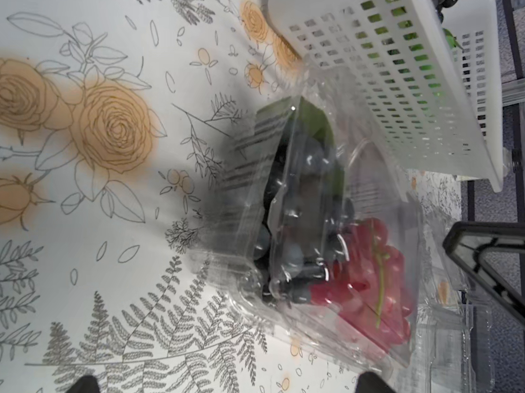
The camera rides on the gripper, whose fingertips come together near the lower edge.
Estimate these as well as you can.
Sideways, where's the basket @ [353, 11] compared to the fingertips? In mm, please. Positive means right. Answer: 79
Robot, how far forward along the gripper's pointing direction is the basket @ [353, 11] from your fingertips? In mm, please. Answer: 162
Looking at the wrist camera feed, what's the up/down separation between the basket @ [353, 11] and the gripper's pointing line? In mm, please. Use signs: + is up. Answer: 100
